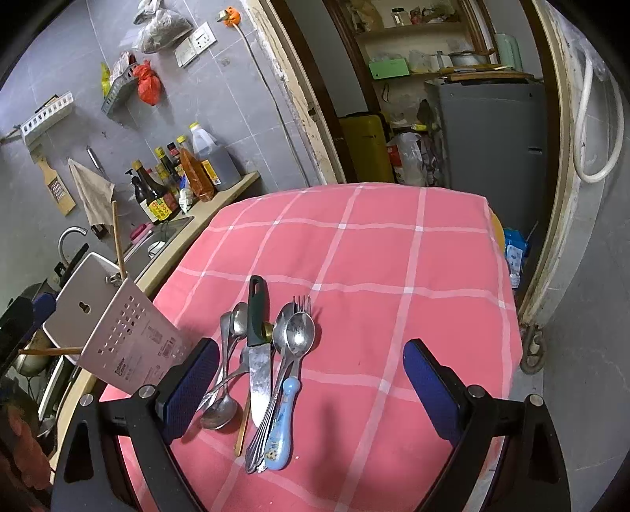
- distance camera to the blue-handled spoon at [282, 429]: 17.1 cm.
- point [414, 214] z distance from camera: 30.1 cm.
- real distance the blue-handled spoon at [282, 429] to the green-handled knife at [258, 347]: 9.3 cm.
